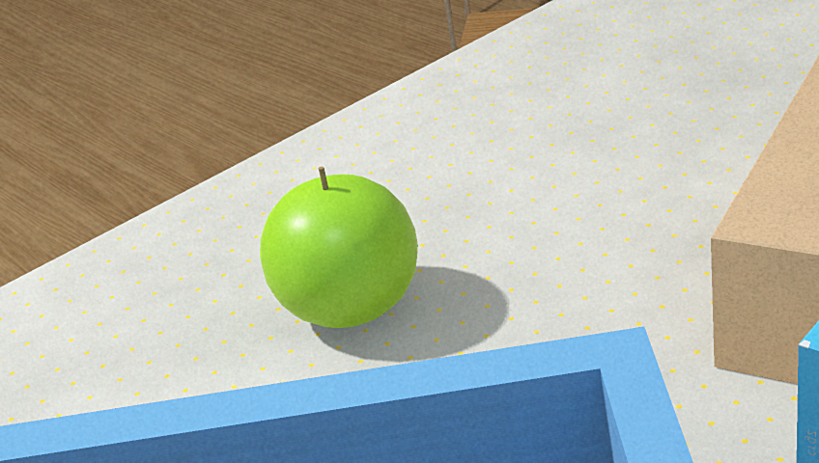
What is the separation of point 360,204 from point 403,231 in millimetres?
22

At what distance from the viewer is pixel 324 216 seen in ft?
1.689

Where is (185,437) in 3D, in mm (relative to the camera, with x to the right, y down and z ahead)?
(-42, 39, 240)

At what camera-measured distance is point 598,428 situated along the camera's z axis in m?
0.245

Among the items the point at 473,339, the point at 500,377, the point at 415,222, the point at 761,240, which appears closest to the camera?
the point at 500,377

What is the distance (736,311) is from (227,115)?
1771 mm

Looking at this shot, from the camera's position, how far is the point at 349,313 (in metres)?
0.523

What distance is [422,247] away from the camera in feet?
1.946

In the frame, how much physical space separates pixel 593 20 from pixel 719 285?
13.60 inches

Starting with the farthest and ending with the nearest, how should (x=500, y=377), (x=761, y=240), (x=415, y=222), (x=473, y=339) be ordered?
(x=415, y=222)
(x=473, y=339)
(x=761, y=240)
(x=500, y=377)

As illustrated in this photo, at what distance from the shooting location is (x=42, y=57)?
2.521m

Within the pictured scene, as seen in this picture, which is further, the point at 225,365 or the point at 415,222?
the point at 415,222

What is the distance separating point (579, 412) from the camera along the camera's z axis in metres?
0.242

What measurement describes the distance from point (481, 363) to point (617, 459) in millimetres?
32

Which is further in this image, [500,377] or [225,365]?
[225,365]

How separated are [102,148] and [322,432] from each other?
1.970 meters

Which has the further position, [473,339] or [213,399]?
[473,339]

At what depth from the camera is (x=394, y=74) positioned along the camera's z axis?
220.7 centimetres

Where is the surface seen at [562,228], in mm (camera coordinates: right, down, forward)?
(71, -2, 589)

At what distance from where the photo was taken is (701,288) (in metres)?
0.534

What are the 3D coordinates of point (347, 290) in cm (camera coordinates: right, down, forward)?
(-2.5, 2.4, 51.4)

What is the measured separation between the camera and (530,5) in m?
2.372
